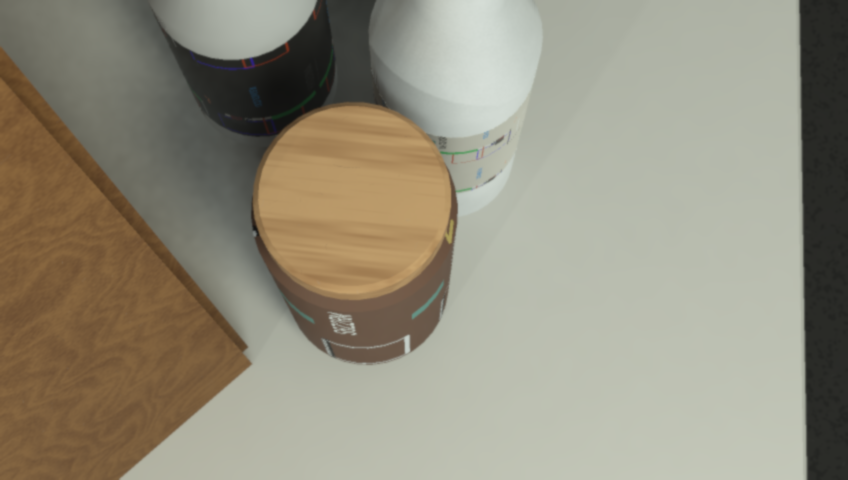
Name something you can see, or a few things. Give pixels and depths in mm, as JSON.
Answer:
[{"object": "jar", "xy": [357, 229], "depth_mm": 413}]

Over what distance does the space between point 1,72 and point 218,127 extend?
0.34 metres

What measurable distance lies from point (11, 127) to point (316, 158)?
0.620ft

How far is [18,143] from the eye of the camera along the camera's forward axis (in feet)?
0.79

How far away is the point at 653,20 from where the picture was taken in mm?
594

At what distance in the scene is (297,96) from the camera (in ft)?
1.75

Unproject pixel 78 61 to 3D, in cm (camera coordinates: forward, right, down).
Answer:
(58.8, -15.7, -8.1)

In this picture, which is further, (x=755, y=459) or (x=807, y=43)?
(x=807, y=43)

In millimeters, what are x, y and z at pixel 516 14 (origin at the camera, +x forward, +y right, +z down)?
(415, 30, -72)

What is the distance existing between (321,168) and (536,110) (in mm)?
189

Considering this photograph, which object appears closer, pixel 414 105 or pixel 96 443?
pixel 414 105

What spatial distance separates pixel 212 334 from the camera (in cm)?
46.4

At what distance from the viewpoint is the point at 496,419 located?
55.1 cm

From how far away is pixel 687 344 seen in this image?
559 mm

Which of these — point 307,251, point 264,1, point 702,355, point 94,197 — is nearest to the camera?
point 94,197

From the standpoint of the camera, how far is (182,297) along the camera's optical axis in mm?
399

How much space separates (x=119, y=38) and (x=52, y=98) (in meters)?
0.04

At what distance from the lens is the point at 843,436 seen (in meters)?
1.35
